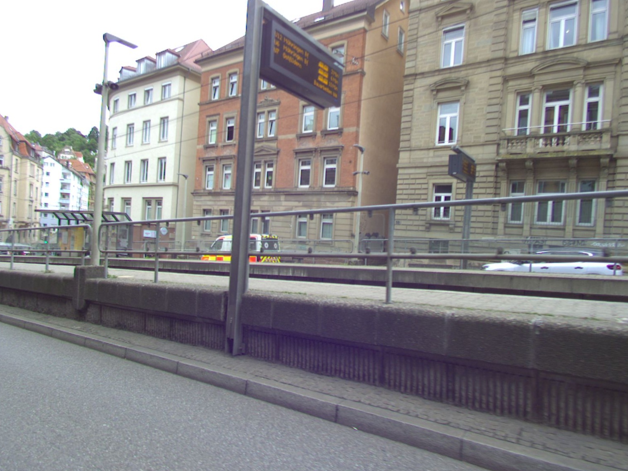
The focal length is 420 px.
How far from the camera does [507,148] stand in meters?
20.1

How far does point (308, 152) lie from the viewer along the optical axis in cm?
2690

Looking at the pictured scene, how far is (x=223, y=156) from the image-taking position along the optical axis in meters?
31.3

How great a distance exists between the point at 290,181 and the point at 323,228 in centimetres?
392

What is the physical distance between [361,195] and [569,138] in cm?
1064

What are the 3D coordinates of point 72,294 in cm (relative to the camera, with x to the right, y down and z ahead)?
(-410, 98, 672)

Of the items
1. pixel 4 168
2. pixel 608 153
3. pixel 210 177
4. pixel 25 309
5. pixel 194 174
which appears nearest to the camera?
pixel 25 309

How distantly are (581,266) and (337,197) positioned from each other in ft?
44.8

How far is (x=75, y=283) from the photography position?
656 centimetres

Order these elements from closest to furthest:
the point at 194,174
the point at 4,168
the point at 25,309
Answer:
the point at 25,309, the point at 194,174, the point at 4,168

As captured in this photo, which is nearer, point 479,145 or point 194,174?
point 479,145

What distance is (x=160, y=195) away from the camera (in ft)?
116

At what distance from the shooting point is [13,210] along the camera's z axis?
216 feet

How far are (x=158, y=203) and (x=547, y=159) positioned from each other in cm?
2934

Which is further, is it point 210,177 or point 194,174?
point 194,174

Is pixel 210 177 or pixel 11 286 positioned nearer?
pixel 11 286

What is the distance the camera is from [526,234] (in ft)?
66.3

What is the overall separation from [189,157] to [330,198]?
1631 cm

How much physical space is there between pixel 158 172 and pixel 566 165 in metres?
30.1

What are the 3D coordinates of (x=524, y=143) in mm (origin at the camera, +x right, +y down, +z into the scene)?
(9491, -4051, 19727)

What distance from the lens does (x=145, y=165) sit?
1458 inches

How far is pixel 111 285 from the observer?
5.96 meters

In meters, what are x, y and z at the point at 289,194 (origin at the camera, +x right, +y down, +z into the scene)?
(-1.65, -2.66, 27.54)
